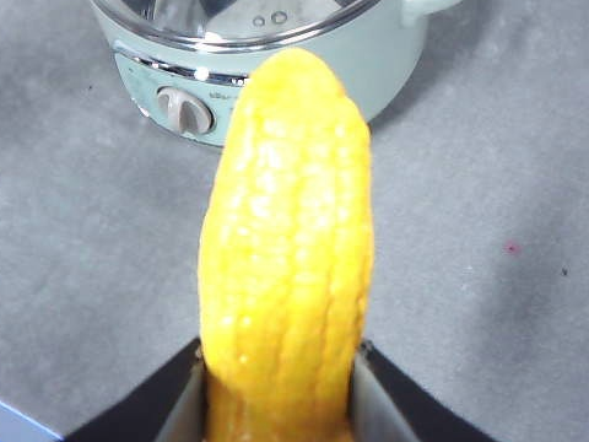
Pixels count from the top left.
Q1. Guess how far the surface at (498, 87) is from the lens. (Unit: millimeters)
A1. 448 millimeters

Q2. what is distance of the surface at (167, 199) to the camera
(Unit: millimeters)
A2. 438 millimeters

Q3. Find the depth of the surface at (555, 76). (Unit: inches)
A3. 17.6 inches

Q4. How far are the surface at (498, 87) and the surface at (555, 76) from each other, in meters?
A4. 0.044 meters

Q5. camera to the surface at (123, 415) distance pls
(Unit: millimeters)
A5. 89 millimeters

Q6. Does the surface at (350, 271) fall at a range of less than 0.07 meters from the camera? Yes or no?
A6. no

